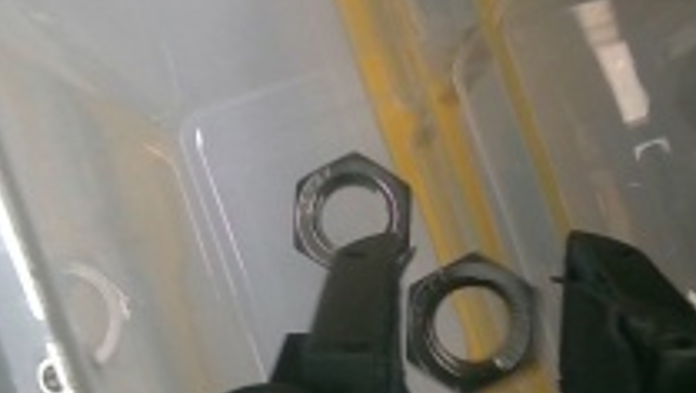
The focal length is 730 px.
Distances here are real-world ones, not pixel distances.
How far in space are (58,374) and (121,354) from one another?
3.1 cm

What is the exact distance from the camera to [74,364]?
13.90 inches

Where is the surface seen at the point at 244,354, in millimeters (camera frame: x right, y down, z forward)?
(-49, 77, 354)

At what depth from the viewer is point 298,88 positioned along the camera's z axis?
14.35 inches

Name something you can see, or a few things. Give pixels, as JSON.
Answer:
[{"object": "hex nut", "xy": [471, 324]}]

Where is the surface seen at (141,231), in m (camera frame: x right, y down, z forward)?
(-0.098, 0.017, 0.359)

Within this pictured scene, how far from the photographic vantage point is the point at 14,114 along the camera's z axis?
363 mm

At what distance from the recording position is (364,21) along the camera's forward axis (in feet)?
1.13

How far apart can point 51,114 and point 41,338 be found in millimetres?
106

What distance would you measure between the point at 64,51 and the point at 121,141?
0.166 ft

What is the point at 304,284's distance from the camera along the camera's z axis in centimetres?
35.6

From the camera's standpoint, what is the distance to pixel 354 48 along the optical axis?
35.8 cm

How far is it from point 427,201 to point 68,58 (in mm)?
186

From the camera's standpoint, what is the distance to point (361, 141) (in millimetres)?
363

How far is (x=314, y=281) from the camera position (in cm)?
35.6
